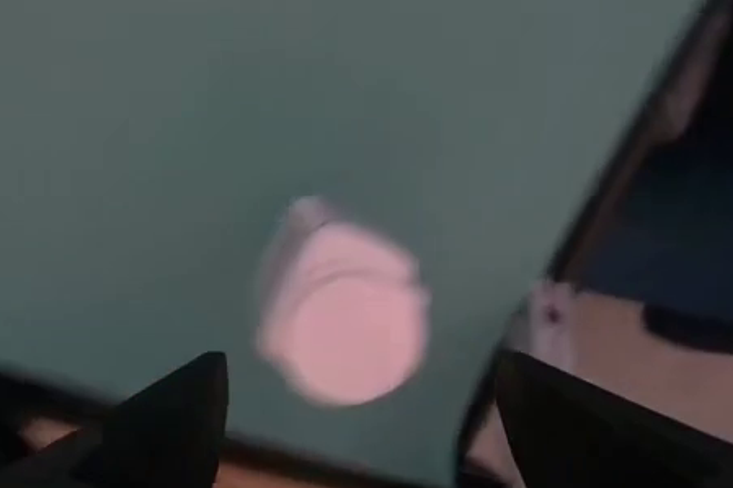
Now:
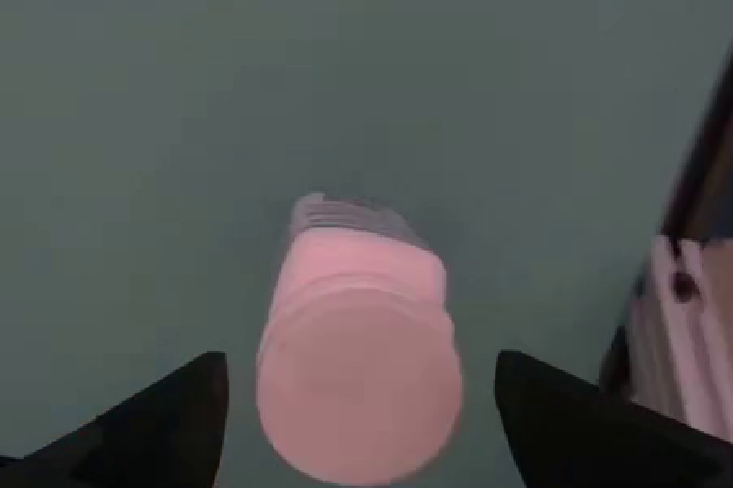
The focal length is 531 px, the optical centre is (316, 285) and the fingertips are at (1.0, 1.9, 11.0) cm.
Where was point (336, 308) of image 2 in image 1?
[345, 277]
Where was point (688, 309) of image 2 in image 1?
[551, 331]
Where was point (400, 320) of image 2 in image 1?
[379, 293]
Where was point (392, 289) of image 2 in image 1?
[374, 271]
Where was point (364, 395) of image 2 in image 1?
[357, 338]
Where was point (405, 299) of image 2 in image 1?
[383, 278]
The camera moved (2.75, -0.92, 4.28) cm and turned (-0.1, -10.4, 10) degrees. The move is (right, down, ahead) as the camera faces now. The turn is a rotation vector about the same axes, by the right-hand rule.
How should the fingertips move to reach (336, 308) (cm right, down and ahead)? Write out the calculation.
Match in image 1: (345, 277)
Lens distortion: small
Corrected for the turn = (345, 277) rotated by (0.1, 10.4, -10) degrees = (441, 262)
Disparity in x = 441 - 336 = 105 px
Pixels from centre = 441 - 316 = 125 px
Depth = (focal length * move right - pixels from centre * move ahead) / disparity = (531 * 2.75 - 125 * 4.28) / 105 = (1460.25 - 535) / 105 = 925.25 / 105 = 8.8 cm
Right of the camera = (x - centre x) * depth / focal length = (336 - 316) * 8.8 / 531 = 0.3 cm
Down from the camera = (y - centre y) * depth / focal length = (308 - 285) * 8.8 / 531 = 0.4 cm
From the fingertips = (right, down, depth) - fingertips = (0.3, 0.4, 8.8) - (1.0, 1.9, 11.0) = (-0.7, -1.5, -2.2) cm
Between the fingers? no
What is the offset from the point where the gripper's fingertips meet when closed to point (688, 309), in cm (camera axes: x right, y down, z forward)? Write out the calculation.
Match in image 1: (551, 331)
Lens distortion: small
Corrected for the turn = (551, 331) rotated by (0.1, 10.4, -10) degrees = (682, 280)
Disparity in y = 280 - 309 = -29 px
Pixels from centre = 280 - 285 = -5 px
Depth = (focal length * move down - pixels from centre * move ahead) / disparity = (531 * (-0.92) - (-5) * 4.28) / (-29) = (-488.52 - (-21.4)) / (-29) = -467.12 / (-29) = 16.1 cm
Right of the camera = (x - centre x) * depth / focal length = (688 - 316) * 16.1 / 531 = 11.3 cm
Down from the camera = (y - centre y) * depth / focal length = (309 - 285) * 16.1 / 531 = 0.7 cm
From the fingertips = (right, down, depth) - fingertips = (11.3, 0.7, 16.1) - (1.0, 1.9, 11.0) = (10.3, -1.2, 5.1) cm
Between the fingers? no
